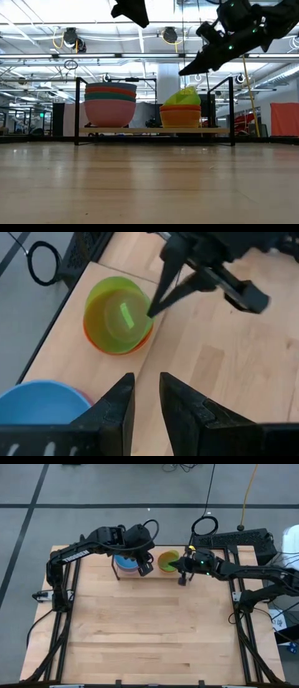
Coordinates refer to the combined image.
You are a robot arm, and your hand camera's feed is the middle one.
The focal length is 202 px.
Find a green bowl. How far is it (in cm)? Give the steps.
Location: (116, 316)
Opposite edges: (91, 342), (142, 291)
Apparent size = √((142 − 91)² + (342 − 291)²) = 72 px
Real size ≈ 11.9 cm
Depth = focal length × real size / apparent size = 202 × 11.9 / 72 = 33.4 cm
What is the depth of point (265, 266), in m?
0.461
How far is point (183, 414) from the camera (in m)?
0.072
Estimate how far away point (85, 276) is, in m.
0.429
